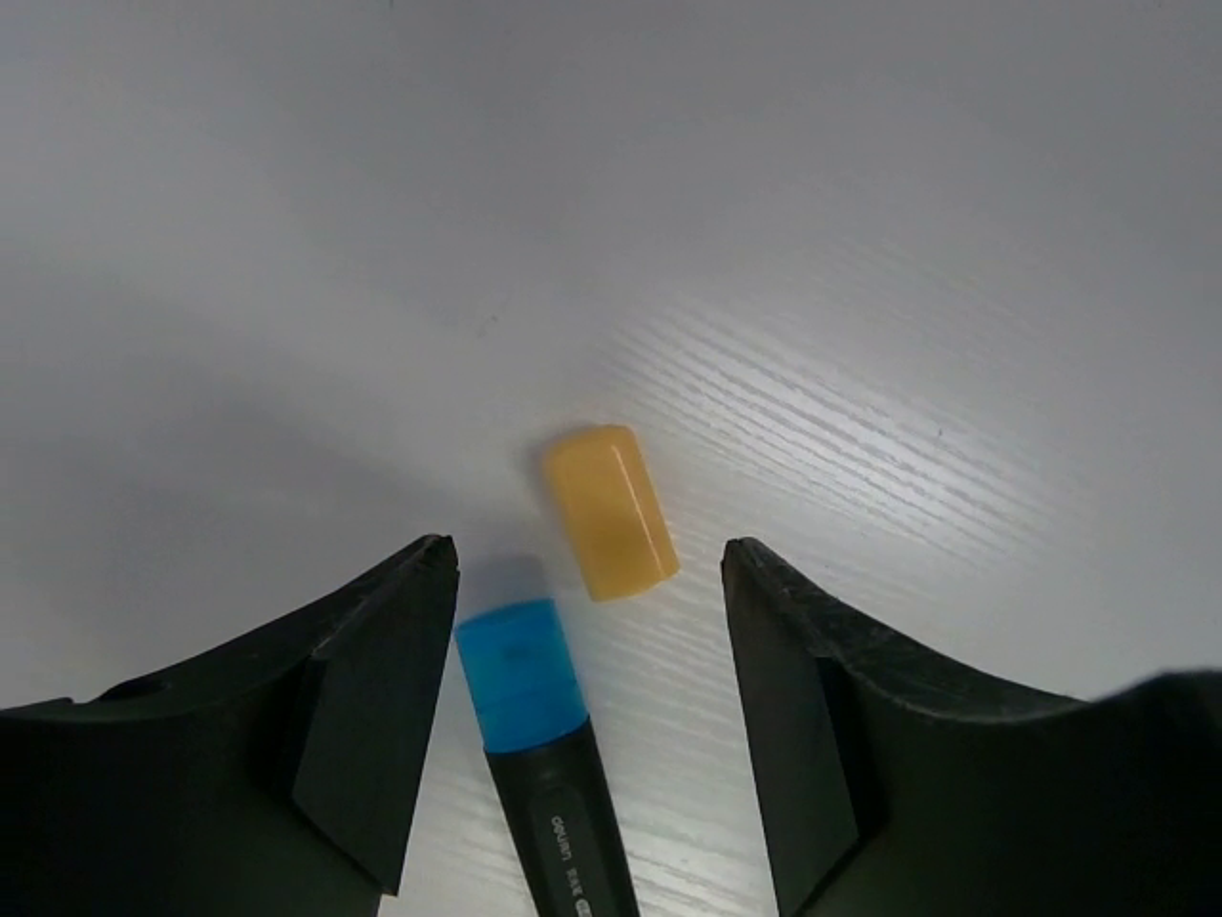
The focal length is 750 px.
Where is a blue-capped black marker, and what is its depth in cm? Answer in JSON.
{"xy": [543, 746], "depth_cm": 17.9}
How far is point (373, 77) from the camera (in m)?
0.180
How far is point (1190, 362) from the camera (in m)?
0.211
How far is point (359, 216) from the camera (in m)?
0.181
